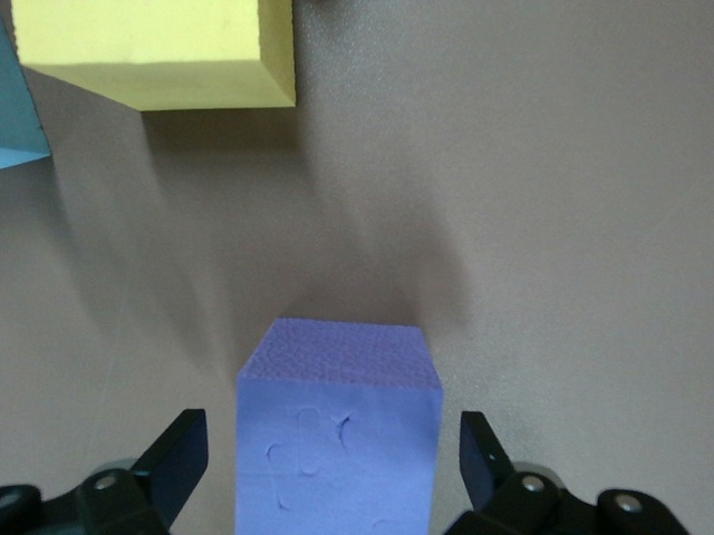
- Moving the purple block seen at <340, 400> horizontally to reach the yellow block seen at <150, 55>: right or left?
- Left
- What direction should the gripper shift laterally to get closer to the cube seen at <23, 142>?
- Left
- Using the yellow block seen at <150, 55> as the baseline, is the cube seen at <23, 142> closer to the camera or farther from it?
- Farther
- For moving the yellow block seen at <150, 55> to the purple block seen at <340, 400>, state the direction in the image: up or down.
- Down
- Down or up in the picture: which way must the purple block seen at <340, 400> go to end up at the cube seen at <23, 142>?
- Up
